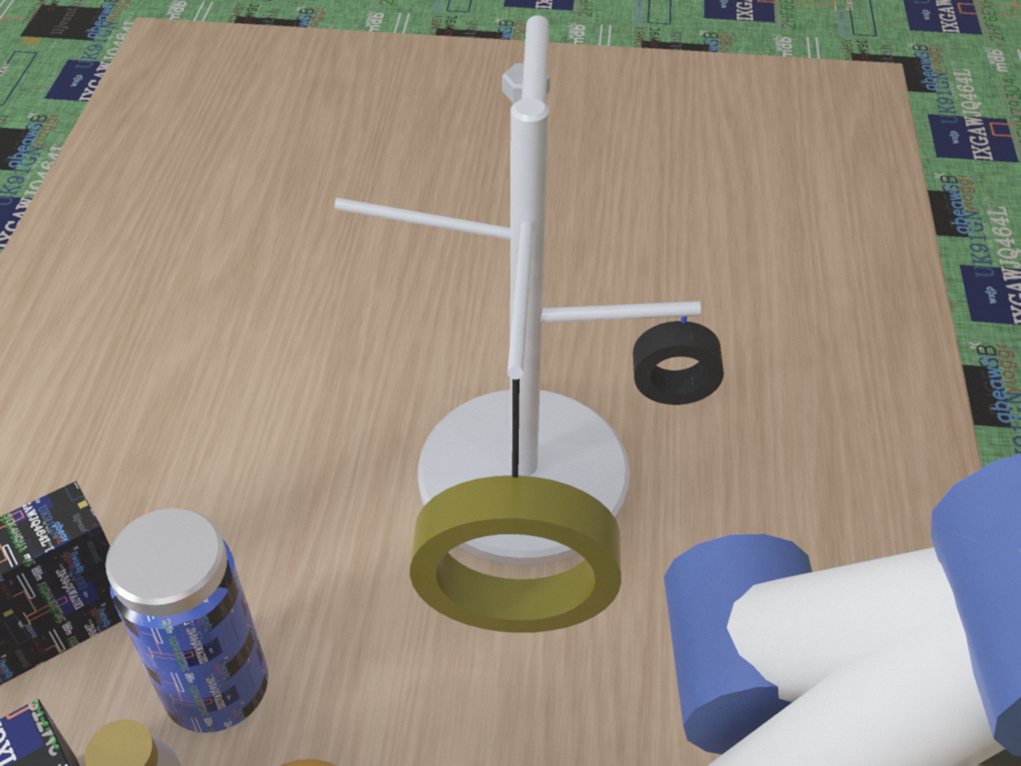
how far away is the jar at (188, 618) from the camera in this shot Roughly 57.1 cm.
Quick sanity check: the point at (152, 151) more than 200 cm out from the camera? Nope
does the camera sit more than 200 cm from the point at (357, 152) Nope
what depth is the point at (394, 406) at It's 81.8 cm away.
distance the jar at (188, 618) and the point at (394, 406) About 27.6 cm.
What distance is the point at (643, 372) from the camera at? The point at (643, 372) sits about 66.6 cm away.
In three-dimensional space, how far apart are the point at (42, 532) and the point at (357, 152)? Roughly 47.3 cm.
